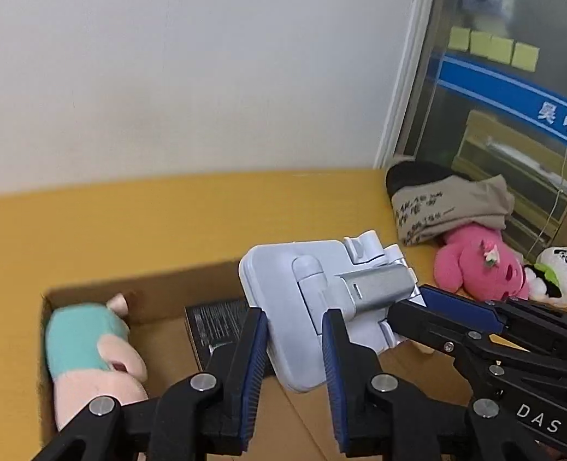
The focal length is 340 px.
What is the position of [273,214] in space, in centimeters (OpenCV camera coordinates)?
(-2.1, -3.5, 72.6)

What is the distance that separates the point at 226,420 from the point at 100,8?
2.461 feet

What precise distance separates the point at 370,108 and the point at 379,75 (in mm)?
105

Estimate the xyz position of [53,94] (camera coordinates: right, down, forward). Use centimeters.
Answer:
(-49.7, -28.7, 55.3)

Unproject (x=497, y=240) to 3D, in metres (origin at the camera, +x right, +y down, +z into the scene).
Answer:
(0.419, 0.022, 0.562)

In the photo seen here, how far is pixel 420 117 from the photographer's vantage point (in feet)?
3.284

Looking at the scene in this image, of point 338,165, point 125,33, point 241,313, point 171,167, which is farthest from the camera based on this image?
point 338,165

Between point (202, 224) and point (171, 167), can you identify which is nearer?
point (202, 224)

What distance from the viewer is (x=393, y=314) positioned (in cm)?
15.4

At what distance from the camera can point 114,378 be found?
251 millimetres

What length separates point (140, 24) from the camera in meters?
0.561

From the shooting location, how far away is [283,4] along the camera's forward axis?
66.4 centimetres

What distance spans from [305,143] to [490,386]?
0.873m

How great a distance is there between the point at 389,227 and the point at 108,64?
28.75 inches

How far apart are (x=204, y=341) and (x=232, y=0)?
0.683 metres

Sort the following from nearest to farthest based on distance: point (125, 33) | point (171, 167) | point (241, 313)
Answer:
point (241, 313)
point (125, 33)
point (171, 167)

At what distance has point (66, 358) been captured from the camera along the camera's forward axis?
250 millimetres

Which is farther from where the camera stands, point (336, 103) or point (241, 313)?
point (336, 103)

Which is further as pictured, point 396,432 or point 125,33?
point 125,33

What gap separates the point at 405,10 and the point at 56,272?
107.9 centimetres

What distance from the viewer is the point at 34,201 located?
0.612m

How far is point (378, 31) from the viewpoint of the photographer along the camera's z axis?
0.802 metres

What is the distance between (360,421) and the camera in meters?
0.071
